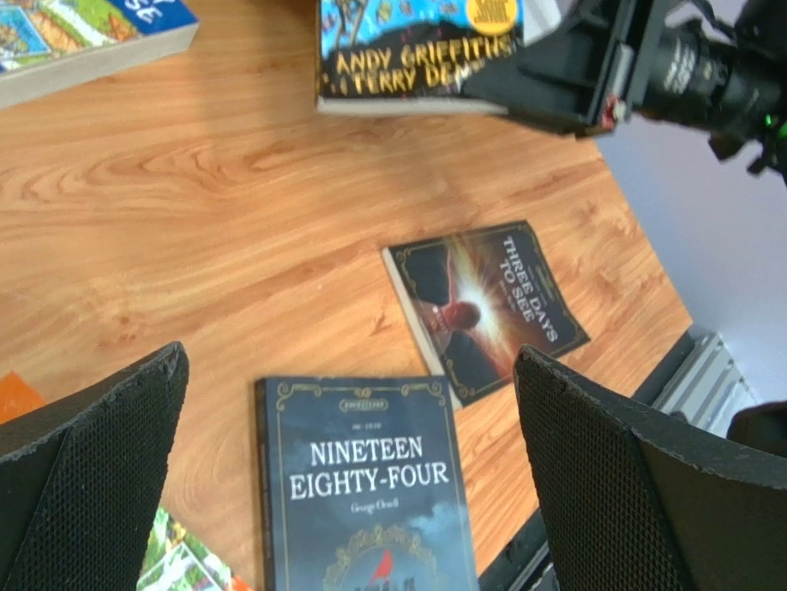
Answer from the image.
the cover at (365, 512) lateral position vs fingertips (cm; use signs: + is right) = 0.9
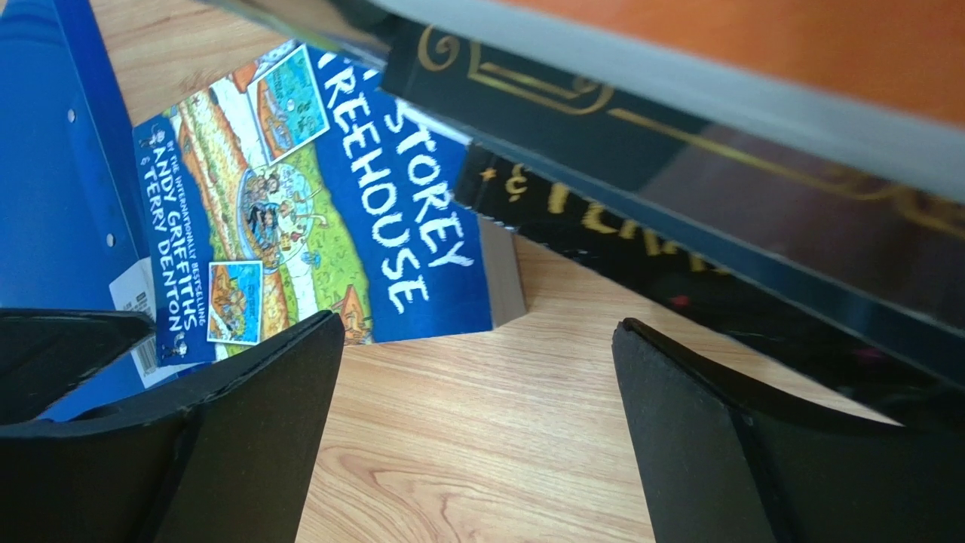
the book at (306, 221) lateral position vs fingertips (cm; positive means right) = -7.1
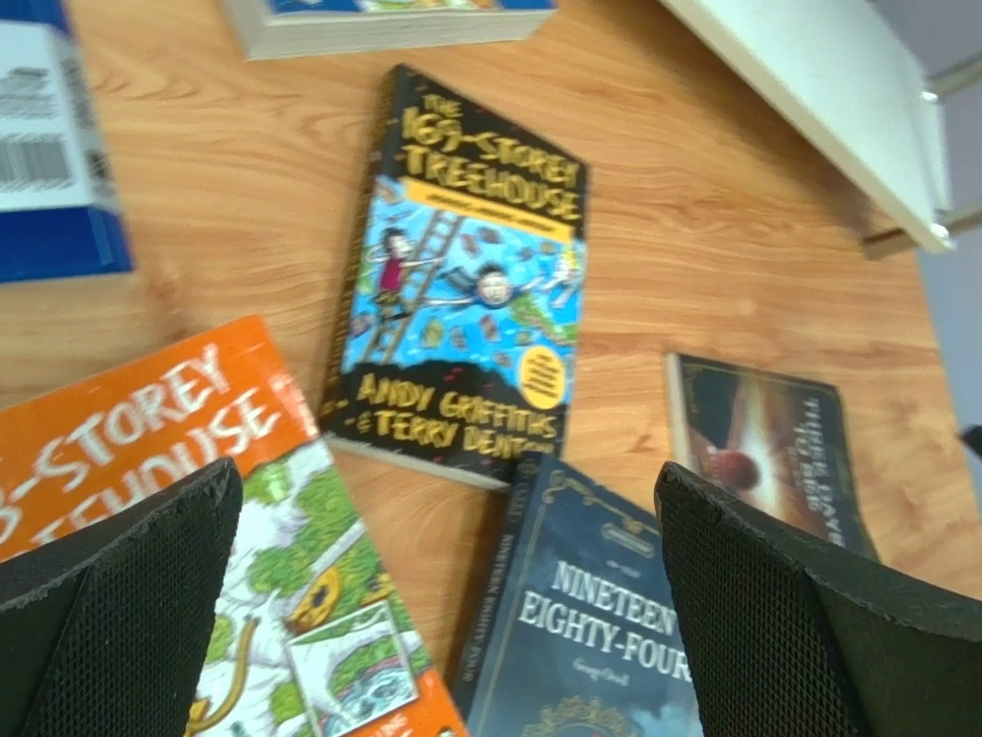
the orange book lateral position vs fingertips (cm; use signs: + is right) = -4.4
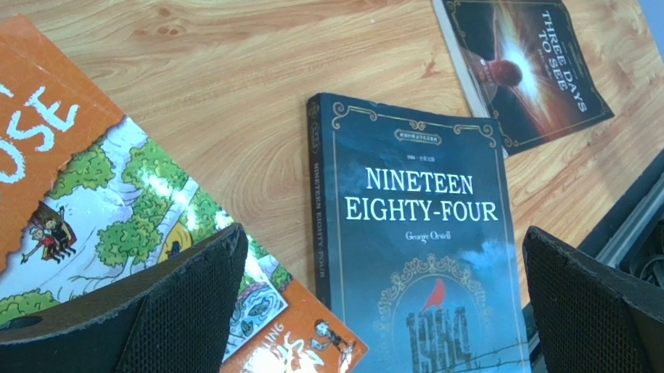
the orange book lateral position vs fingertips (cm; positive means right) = -12.1
